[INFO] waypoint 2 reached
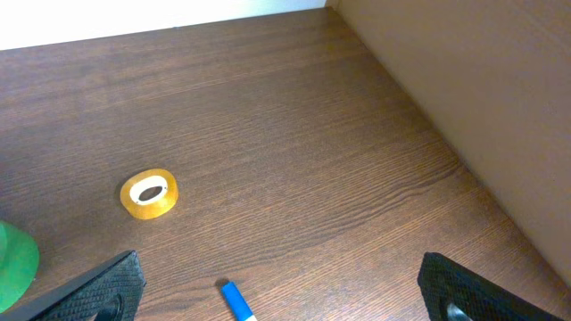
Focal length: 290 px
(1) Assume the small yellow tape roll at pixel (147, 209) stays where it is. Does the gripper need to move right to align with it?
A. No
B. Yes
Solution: A.
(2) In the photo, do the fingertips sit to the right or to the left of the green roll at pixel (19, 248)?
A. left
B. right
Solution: B.
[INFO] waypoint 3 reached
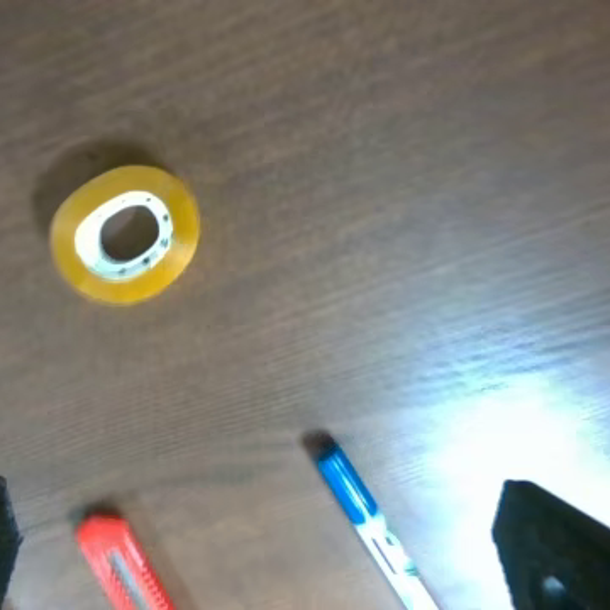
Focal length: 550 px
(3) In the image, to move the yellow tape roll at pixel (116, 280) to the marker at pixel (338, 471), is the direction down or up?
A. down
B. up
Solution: A.
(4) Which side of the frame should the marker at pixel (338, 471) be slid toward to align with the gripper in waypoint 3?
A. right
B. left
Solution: B.
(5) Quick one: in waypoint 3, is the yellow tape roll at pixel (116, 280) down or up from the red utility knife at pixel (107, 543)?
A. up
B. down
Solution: A.
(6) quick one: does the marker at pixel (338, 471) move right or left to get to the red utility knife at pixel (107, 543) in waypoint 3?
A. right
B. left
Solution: B.
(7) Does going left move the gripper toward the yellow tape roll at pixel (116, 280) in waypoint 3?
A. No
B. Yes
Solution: B.
